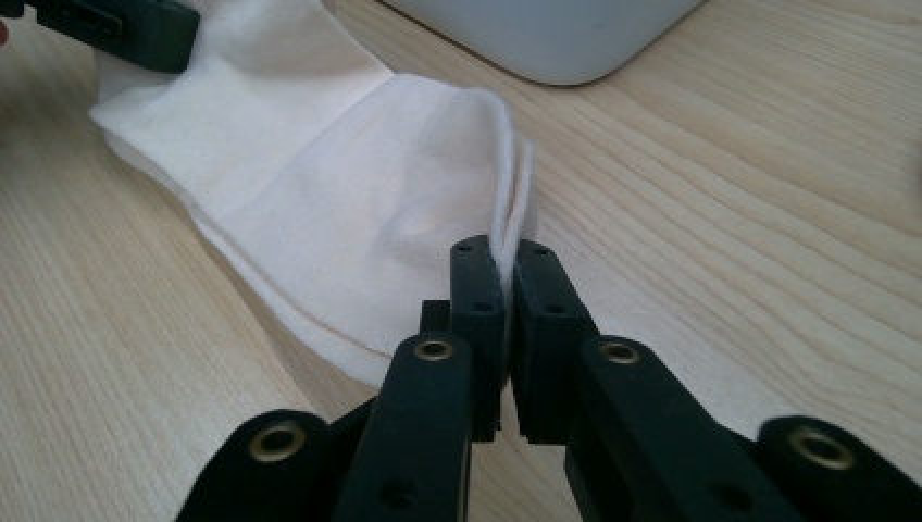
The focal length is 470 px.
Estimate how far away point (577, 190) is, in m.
0.16
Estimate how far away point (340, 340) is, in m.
0.12
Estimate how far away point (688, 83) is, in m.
0.18
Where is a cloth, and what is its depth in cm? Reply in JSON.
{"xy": [338, 164], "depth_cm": 15.9}
